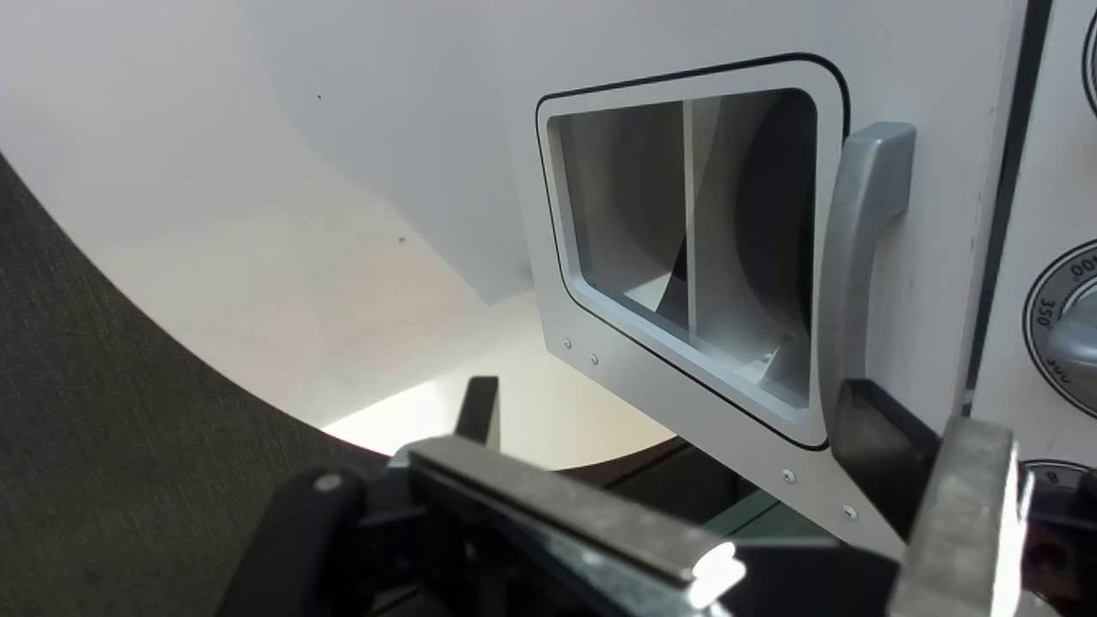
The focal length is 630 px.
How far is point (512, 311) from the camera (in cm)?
53.9
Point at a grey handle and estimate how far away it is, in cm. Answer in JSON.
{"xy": [870, 198], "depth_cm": 19.4}
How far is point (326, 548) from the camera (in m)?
0.10
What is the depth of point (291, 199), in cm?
41.4
